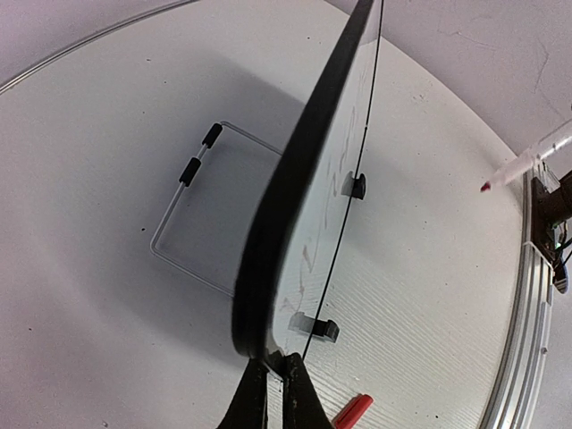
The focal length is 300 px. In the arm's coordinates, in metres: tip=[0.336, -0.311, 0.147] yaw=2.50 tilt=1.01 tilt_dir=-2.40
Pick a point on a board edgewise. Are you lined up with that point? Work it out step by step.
Board edgewise: pixel (299, 192)
Going straight down, the gripper lands at: (226, 366)
Error right in the image ≈ -0.015 m (as if seen from straight overhead; perspective puts the point's pixel right of the landing spot)
Error up in the image ≈ 0.024 m
Image right, in the arm's axes = (cos(yaw), sin(yaw)) = (cos(2.50), sin(2.50)) = (-0.801, 0.598)
Image up, in the arm's axes = (-sin(yaw), cos(yaw)) = (-0.598, -0.801)
Move = error right × image right + error up × image up = -0.015 × (-0.801, 0.598) + 0.024 × (-0.598, -0.801) = (-0.002, -0.028) m
New position = tip + move = (0.336, -0.311) + (-0.002, -0.028) = (0.334, -0.339) m
Length of the move = √((-0.002)² + (-0.028)²) = 0.028 m
Lined up (within 0.02 m)? 0.028 ≥ 0.02, so no
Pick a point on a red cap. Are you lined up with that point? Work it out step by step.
Red cap: pixel (353, 411)
Going straight down, the gripper lands at: (226, 366)
Error right in the image ≈ 0.110 m
Error up in the image ≈ -0.043 m
Image right, in the arm's axes = (cos(yaw), sin(yaw)) = (cos(2.50), sin(2.50)) = (-0.801, 0.598)
Image up, in the arm's axes = (-sin(yaw), cos(yaw)) = (-0.598, -0.801)
Move = error right × image right + error up × image up = 0.110 × (-0.801, 0.598) + (-0.043) × (-0.598, -0.801) = (-0.062, 0.100) m
New position = tip + move = (0.336, -0.311) + (-0.062, 0.100) = (0.274, -0.211) m
Length of the move = √((-0.062)² + 0.100²) = 0.118 m
Lined up (within 0.02 m)? 0.118 ≥ 0.02, so no
